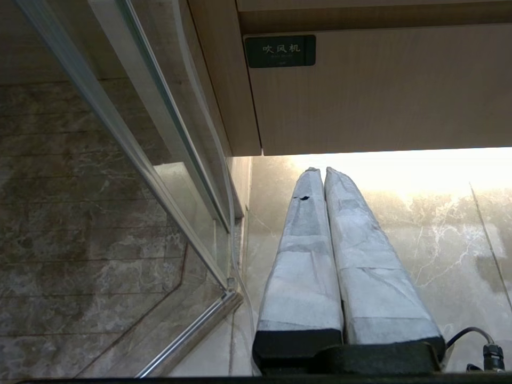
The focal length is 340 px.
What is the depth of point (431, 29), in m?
0.44
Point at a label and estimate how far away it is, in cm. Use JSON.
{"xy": [279, 51], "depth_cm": 45.8}
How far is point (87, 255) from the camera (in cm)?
69.8
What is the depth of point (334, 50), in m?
0.46
